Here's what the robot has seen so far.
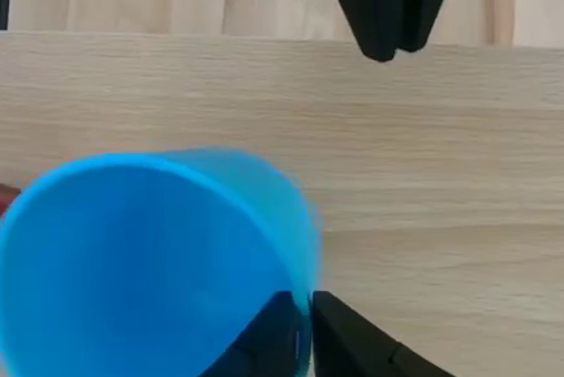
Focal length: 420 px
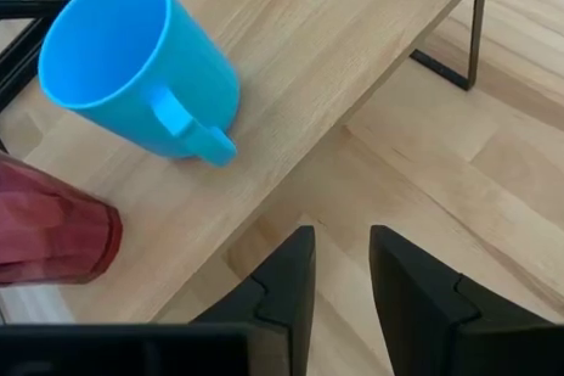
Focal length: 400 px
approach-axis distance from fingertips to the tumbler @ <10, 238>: 8.6 cm
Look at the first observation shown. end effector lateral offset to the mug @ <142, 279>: 5.2 cm to the left
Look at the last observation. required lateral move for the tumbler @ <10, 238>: Left
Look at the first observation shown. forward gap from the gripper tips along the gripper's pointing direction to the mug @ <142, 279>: 2.6 cm
